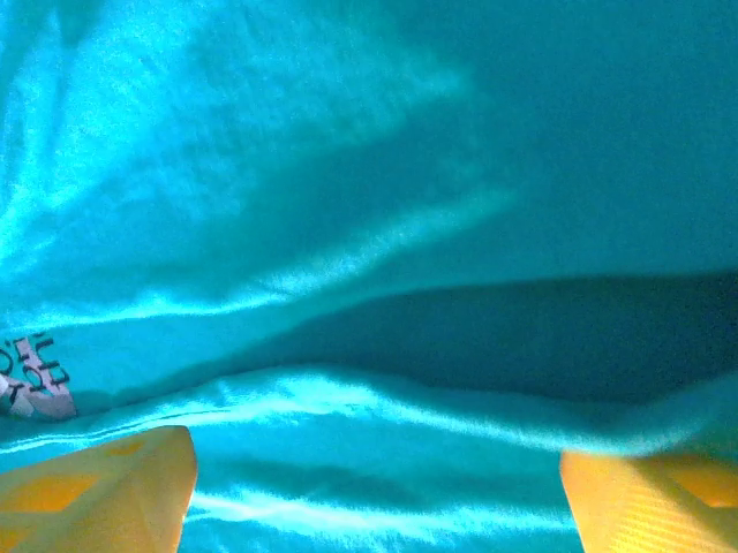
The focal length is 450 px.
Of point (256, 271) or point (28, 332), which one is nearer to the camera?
point (256, 271)

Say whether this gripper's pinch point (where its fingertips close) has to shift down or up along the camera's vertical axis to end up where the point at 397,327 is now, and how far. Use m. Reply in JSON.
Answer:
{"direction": "up", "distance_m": 0.024}

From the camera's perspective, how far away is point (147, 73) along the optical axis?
11.2 centimetres

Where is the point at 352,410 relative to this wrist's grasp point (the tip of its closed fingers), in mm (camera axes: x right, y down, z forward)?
(-6, 0, 26)

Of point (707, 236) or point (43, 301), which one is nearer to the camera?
point (707, 236)

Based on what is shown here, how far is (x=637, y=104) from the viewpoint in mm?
72

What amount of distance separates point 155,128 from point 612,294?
0.375ft

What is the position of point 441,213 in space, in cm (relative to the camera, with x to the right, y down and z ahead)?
(1.4, -1.4, 9.0)

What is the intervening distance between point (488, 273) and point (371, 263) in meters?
0.025

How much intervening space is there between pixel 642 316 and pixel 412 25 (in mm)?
68

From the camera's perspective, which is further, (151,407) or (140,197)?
(151,407)

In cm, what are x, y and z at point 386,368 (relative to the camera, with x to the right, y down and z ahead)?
(0.4, 2.1, 11.2)

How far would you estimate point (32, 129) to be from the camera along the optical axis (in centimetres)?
13.5

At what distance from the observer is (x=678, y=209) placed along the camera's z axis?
0.074 metres

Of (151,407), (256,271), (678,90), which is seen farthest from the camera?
(151,407)

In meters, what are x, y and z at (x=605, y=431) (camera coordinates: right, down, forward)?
(0.042, 0.027, 0.080)

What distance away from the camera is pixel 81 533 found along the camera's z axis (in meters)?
0.060

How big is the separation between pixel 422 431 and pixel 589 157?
2.86 inches

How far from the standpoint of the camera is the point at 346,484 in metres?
0.129

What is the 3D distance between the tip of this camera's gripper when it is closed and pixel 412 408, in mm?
16

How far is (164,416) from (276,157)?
103 mm

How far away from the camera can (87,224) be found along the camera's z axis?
0.141 metres

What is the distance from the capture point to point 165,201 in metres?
0.124

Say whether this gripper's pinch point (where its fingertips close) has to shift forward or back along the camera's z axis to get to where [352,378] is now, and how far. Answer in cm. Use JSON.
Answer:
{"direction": "forward", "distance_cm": 2.0}

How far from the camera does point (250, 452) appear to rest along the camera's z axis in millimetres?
145

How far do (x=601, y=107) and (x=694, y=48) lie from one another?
0.046 feet

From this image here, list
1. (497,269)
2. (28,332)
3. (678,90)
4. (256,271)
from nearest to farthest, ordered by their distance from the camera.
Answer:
1. (678,90)
2. (497,269)
3. (256,271)
4. (28,332)
